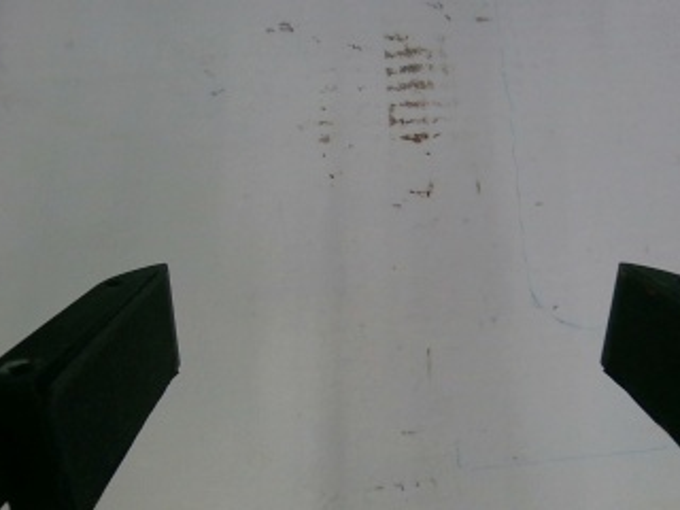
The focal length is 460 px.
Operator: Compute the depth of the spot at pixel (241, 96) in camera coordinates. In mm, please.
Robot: 270 millimetres
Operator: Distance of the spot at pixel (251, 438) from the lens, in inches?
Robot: 9.6 inches
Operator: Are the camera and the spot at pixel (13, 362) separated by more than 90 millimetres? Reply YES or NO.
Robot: NO
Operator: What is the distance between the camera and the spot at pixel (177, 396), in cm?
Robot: 24.2 centimetres
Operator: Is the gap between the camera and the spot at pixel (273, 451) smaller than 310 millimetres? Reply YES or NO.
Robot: YES
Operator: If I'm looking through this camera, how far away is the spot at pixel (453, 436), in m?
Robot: 0.253 metres
